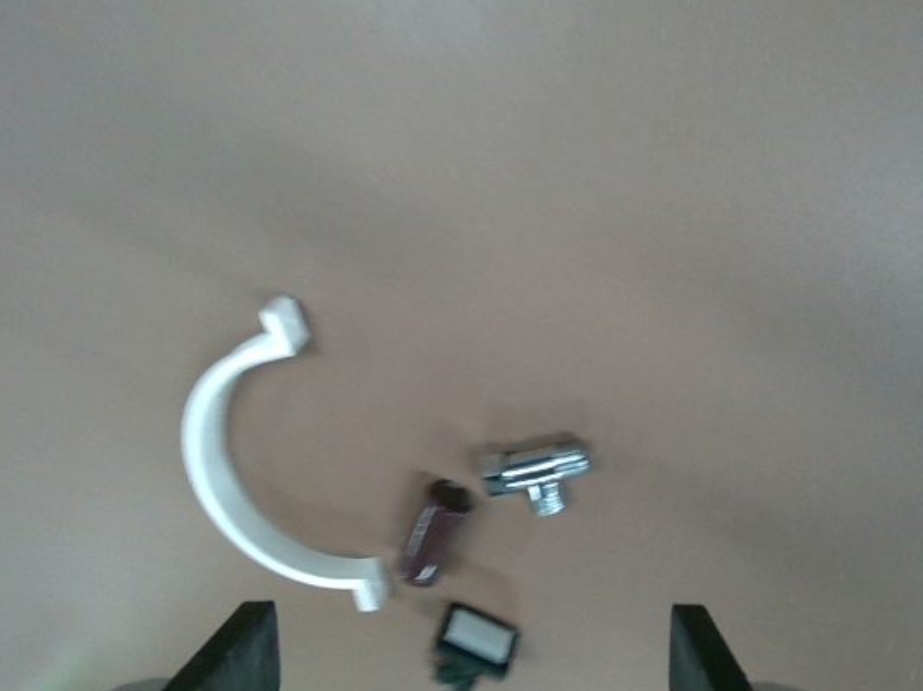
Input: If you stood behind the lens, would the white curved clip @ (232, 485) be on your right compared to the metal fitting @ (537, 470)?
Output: no
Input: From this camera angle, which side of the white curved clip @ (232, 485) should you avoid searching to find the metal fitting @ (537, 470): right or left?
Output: left
